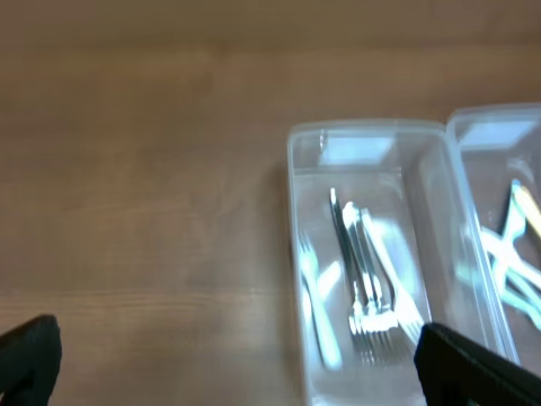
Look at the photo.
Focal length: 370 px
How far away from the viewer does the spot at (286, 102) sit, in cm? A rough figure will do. The camera is 55 centimeters from the spot at (286, 102).
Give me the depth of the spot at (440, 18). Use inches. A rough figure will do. Roughly 22 inches.
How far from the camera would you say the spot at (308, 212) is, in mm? Looks like 489 millimeters.
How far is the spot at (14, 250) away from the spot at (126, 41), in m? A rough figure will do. It comes to 0.34 meters.
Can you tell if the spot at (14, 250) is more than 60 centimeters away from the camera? No
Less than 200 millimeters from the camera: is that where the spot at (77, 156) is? No
